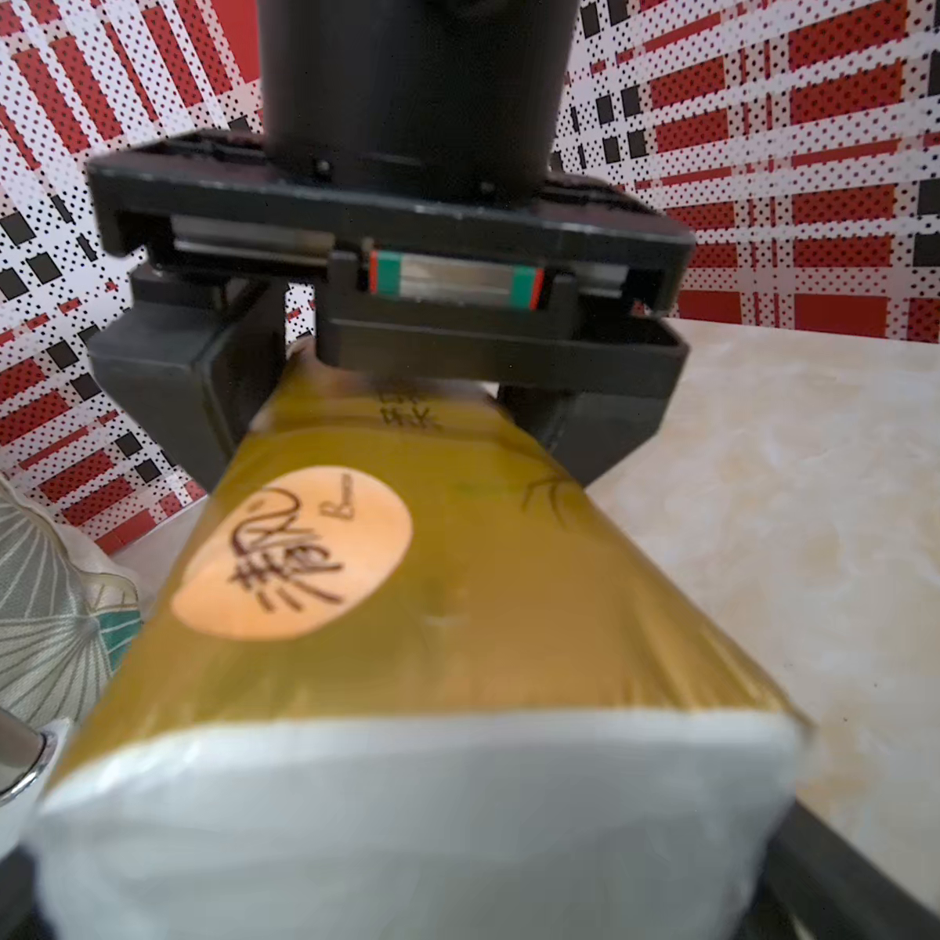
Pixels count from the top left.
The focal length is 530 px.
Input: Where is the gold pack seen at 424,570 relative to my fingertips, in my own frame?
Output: 0 millimetres left, then 50 millimetres up, then 12 millimetres back
